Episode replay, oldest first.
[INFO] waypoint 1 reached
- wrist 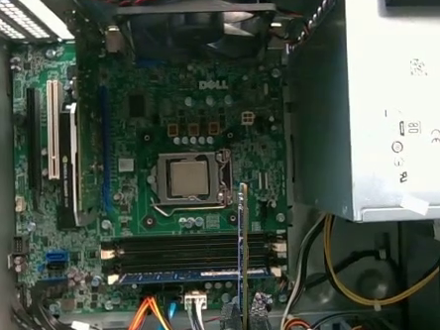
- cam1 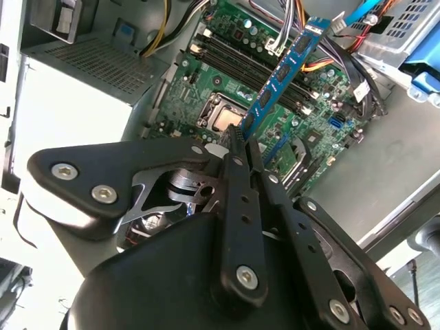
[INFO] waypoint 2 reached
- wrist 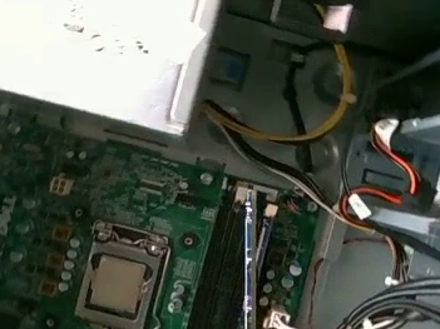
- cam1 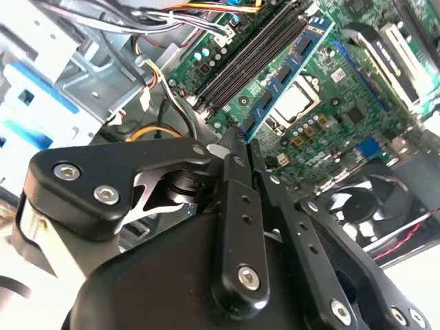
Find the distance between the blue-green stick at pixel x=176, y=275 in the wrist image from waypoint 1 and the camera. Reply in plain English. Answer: About 33.5 centimetres.
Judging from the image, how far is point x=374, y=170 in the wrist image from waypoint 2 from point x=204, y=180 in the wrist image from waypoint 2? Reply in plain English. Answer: Just about 11.6 centimetres.
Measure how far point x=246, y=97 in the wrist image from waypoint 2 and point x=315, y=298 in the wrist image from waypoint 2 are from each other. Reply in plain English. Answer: It comes to 14.8 centimetres.
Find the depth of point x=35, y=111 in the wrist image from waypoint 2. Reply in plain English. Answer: 33.6 centimetres, roughly.
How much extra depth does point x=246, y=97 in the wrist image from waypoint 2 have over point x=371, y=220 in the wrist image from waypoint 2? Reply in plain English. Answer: Point x=246, y=97 in the wrist image from waypoint 2 sits 7.5 centimetres further back.
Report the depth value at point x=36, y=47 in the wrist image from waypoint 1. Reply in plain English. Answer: It's 35.2 centimetres away.
